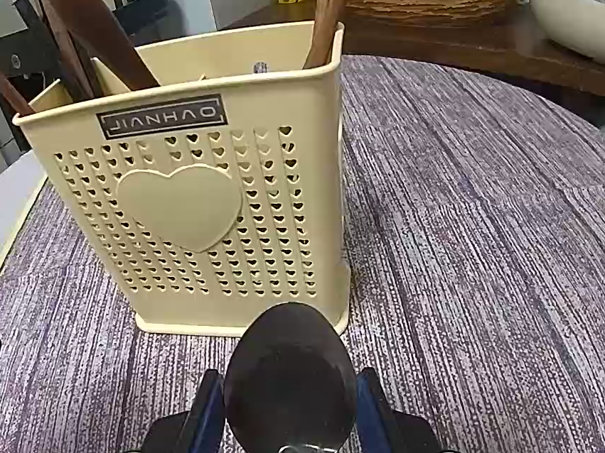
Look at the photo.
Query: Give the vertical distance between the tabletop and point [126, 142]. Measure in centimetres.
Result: Approximately 13.4 cm.
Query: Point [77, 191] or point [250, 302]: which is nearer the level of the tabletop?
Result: Point [250, 302].
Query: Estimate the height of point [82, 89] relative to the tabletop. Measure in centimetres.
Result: Approximately 14.5 cm.
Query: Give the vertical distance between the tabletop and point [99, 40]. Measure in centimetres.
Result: Approximately 17.9 cm.
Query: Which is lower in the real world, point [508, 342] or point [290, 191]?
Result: Point [508, 342].
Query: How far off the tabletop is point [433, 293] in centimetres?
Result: Approximately 0.0 cm.
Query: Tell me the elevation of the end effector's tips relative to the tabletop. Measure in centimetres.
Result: Approximately 8.8 cm.
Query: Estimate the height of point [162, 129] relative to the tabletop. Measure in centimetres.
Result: Approximately 13.8 cm.
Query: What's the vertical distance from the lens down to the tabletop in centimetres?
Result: Approximately 20.6 cm.
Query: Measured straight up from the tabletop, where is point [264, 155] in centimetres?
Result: Approximately 12.1 cm.
